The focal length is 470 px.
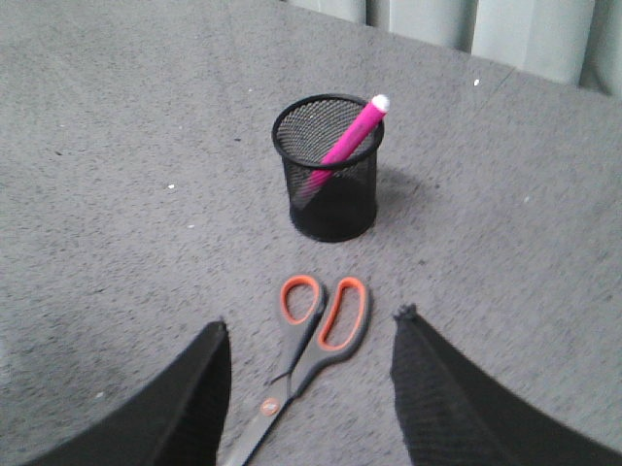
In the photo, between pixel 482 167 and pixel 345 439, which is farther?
pixel 482 167

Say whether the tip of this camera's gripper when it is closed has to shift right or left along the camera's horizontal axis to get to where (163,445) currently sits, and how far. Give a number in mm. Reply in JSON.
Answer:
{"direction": "left", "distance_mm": 21}

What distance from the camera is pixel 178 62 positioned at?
650 millimetres

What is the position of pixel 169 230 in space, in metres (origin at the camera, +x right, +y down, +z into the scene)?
(-0.138, 0.007, 0.453)

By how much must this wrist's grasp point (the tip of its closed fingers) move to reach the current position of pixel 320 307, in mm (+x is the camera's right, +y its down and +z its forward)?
(4, 34, 256)

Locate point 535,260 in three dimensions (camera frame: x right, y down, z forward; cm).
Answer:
(18.2, 3.1, 39.6)

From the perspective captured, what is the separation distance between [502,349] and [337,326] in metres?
0.12

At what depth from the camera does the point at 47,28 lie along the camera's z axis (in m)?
0.75

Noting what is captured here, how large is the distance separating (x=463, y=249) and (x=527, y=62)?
27.6 cm

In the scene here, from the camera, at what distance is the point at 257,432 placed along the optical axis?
0.32 m

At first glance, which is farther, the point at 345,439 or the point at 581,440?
the point at 345,439

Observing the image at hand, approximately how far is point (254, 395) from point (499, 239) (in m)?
0.24

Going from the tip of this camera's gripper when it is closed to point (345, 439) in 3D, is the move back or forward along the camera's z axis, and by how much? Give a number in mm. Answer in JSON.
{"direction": "forward", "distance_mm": 200}

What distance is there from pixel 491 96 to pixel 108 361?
0.47 m

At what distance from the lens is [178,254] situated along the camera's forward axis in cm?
43.3

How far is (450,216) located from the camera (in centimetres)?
43.4

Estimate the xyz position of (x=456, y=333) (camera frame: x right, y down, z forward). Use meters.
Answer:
(0.107, 0.083, 0.360)

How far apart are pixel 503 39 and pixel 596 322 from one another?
34.7 cm

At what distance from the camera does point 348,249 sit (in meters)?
0.42

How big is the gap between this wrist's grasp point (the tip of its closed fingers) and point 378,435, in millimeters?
232

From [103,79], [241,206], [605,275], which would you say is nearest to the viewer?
[605,275]

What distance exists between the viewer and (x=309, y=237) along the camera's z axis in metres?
0.43

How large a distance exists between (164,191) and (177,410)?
0.44 meters

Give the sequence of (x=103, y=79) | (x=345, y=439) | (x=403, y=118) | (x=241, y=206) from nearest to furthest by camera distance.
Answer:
(x=345, y=439), (x=241, y=206), (x=403, y=118), (x=103, y=79)

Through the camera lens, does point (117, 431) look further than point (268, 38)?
No

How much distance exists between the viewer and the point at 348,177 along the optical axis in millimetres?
377

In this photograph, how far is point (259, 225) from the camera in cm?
44.7
